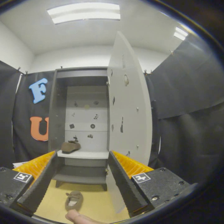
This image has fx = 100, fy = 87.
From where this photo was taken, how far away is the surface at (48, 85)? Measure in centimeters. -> 100.6 centimetres
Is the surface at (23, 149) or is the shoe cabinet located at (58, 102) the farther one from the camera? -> the surface at (23, 149)
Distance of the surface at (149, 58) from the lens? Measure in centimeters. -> 182.5 centimetres
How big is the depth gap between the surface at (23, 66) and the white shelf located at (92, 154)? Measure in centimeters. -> 63.6 centimetres
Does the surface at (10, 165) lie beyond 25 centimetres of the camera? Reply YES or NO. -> YES
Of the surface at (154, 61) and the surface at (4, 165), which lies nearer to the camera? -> the surface at (4, 165)
